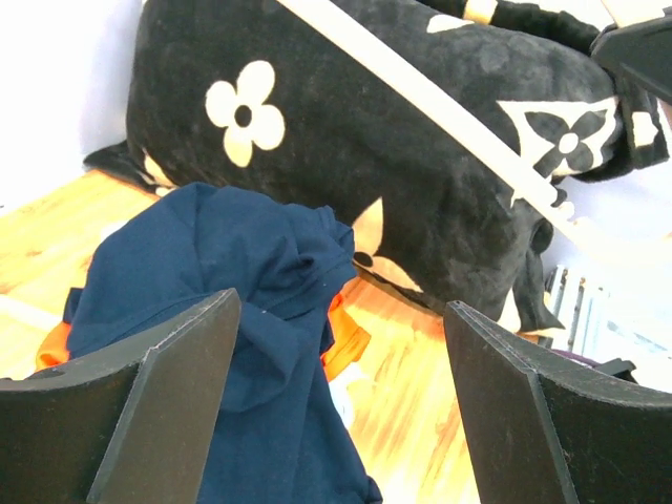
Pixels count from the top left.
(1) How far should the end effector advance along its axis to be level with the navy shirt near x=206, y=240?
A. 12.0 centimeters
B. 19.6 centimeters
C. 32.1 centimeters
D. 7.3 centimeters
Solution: A. 12.0 centimeters
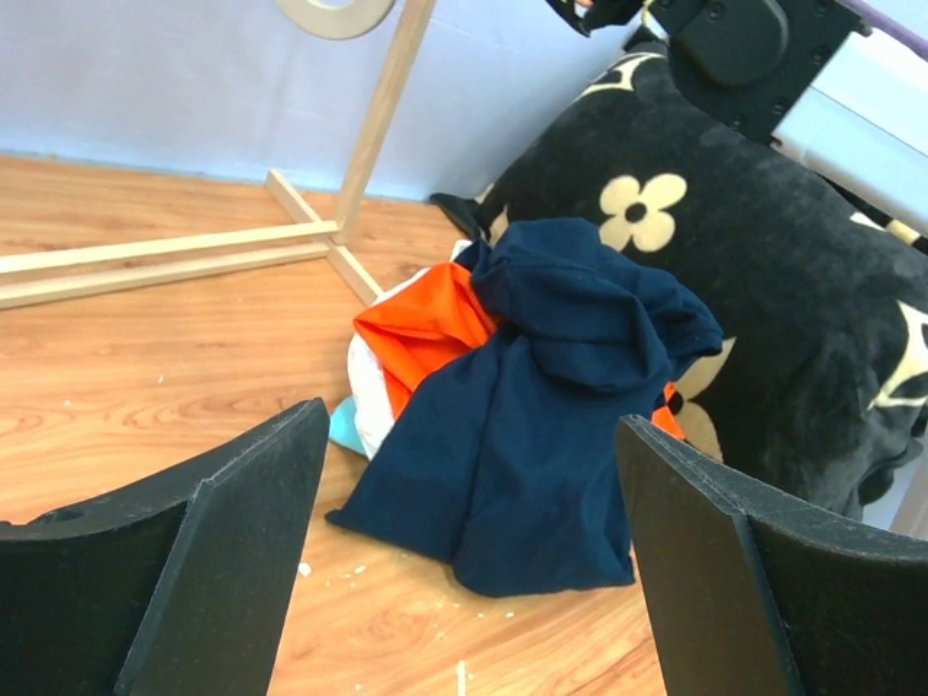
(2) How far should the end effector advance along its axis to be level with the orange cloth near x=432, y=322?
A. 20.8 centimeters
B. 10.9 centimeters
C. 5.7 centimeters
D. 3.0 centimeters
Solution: A. 20.8 centimeters
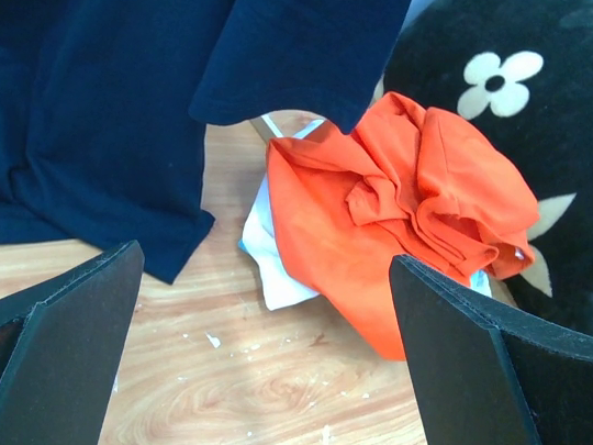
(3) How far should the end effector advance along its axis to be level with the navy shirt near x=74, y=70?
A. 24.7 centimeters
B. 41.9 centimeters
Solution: A. 24.7 centimeters
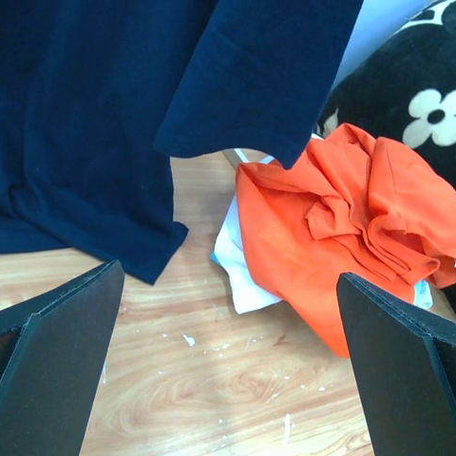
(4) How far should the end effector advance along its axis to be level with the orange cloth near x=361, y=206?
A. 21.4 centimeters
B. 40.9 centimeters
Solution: A. 21.4 centimeters
